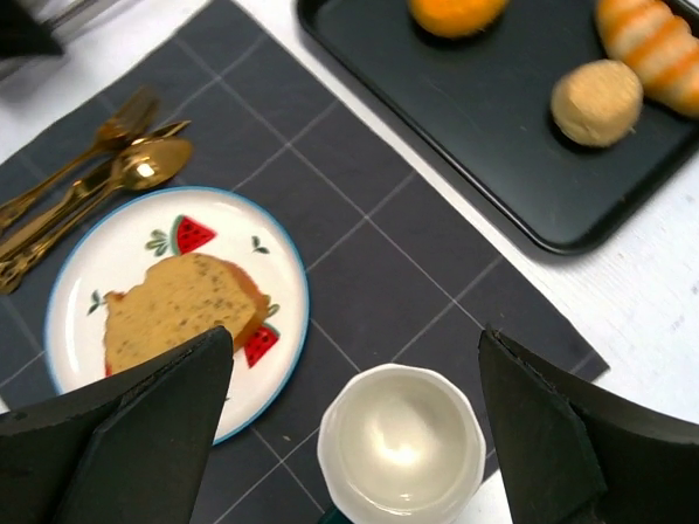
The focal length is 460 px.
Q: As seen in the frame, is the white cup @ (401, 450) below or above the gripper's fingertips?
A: below
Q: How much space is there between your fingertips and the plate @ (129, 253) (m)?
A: 0.300 meters
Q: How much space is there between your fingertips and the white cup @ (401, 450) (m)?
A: 0.137 meters
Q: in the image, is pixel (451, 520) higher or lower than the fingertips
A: lower
